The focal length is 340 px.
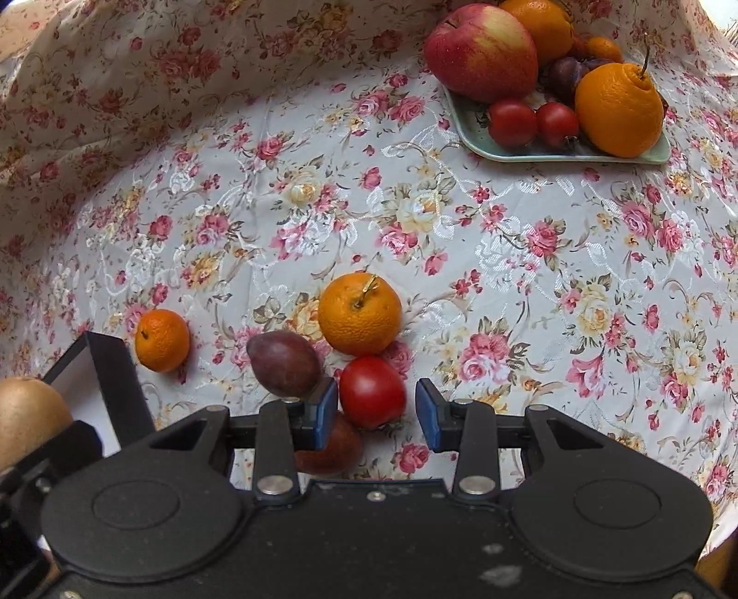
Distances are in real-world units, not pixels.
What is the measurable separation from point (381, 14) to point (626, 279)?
0.27m

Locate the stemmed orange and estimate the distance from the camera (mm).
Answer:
(360, 314), 162 mm

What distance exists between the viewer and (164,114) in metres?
0.25

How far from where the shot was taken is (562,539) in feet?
0.13

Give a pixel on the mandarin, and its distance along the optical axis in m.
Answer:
(163, 340), 0.180 m

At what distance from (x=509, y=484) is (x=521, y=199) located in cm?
17.0

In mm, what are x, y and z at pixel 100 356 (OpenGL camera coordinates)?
(-186, -36, -172)

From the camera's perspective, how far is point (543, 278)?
0.19 meters

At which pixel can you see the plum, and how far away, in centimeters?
(284, 364), 16.6 centimeters

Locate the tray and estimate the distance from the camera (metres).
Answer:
(475, 125), 0.211 metres

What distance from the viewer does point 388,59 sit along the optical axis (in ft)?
0.80

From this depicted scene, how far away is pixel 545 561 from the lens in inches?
1.42

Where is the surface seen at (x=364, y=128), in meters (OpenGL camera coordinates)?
(-0.011, 0.124, -0.224)

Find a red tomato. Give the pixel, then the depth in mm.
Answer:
(371, 392), 159 mm

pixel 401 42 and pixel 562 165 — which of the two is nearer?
pixel 562 165

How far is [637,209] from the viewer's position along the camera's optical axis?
0.19 m

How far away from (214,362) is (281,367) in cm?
6.6

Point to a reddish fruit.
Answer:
(330, 449)

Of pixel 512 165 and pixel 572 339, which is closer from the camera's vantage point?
pixel 572 339

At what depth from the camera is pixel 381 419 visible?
0.528 ft

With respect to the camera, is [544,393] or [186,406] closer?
[544,393]

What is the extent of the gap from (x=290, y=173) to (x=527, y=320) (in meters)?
0.18

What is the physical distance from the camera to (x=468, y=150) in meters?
0.21
